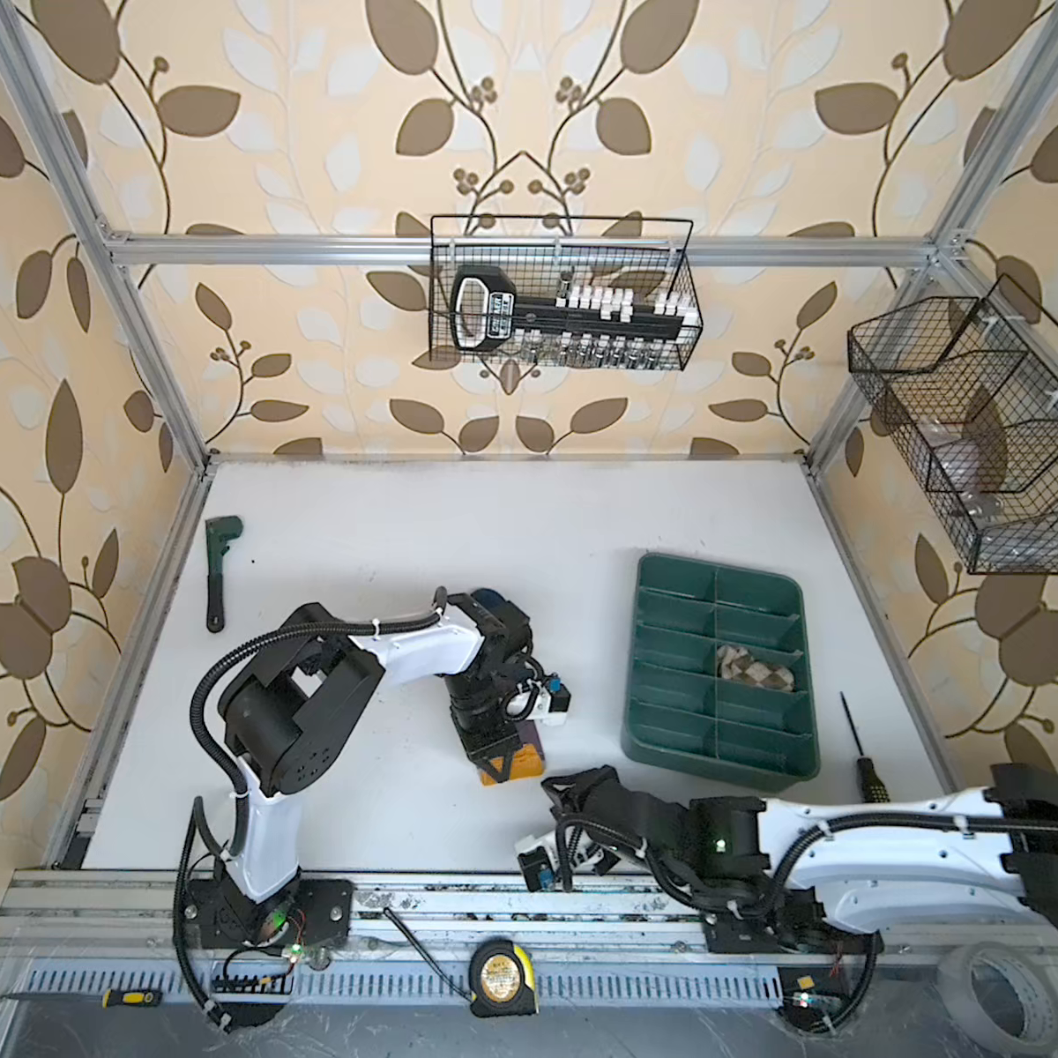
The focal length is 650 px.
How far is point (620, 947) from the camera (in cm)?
74.1
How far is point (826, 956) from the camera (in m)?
0.648
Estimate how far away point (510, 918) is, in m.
0.760
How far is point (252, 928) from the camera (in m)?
0.651
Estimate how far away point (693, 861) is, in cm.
59.8
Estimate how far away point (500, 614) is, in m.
0.790
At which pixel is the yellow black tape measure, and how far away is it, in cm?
(502, 973), 68.7 cm
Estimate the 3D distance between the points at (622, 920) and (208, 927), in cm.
47.7
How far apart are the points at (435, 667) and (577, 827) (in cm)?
25.3
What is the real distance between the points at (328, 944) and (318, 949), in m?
0.014
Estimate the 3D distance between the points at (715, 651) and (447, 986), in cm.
53.2
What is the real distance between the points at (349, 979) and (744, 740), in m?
0.579
